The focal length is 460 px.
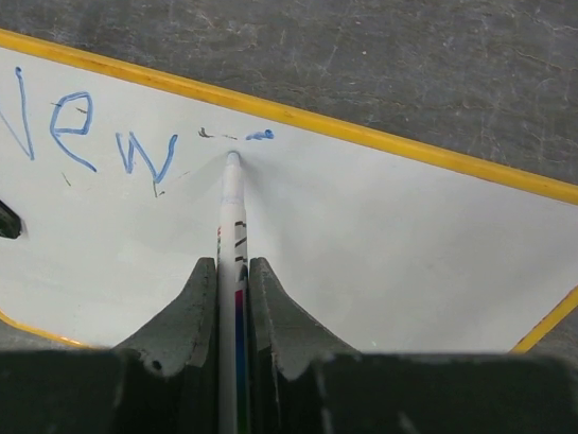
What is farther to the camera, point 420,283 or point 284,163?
point 420,283

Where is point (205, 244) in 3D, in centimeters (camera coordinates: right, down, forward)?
(-4.0, 1.3, 21.6)

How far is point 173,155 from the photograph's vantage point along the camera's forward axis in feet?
0.61

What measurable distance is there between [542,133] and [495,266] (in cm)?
22.3

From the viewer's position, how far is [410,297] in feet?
0.70

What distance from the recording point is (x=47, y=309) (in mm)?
276

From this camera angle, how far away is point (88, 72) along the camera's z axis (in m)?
0.17

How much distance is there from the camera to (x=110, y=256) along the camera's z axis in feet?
0.77

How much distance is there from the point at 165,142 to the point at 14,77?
67 millimetres

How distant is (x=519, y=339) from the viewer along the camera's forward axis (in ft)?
0.71

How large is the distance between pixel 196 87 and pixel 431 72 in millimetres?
257

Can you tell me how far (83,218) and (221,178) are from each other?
81 millimetres

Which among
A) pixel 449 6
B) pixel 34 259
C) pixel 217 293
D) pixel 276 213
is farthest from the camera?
pixel 449 6

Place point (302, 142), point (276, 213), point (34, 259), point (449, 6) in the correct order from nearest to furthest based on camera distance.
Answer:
point (302, 142) < point (276, 213) < point (34, 259) < point (449, 6)

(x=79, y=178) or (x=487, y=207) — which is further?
(x=79, y=178)

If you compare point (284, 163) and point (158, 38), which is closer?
point (284, 163)

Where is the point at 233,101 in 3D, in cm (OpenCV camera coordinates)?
(-2.0, -4.2, 16.6)

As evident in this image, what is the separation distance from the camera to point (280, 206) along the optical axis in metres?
0.20

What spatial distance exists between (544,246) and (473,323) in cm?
5.2

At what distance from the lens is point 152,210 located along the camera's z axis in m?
0.21

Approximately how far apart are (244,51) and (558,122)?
0.25 m

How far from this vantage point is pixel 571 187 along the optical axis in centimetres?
16.8

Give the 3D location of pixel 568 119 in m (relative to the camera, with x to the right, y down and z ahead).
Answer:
(0.213, -0.075, 0.372)
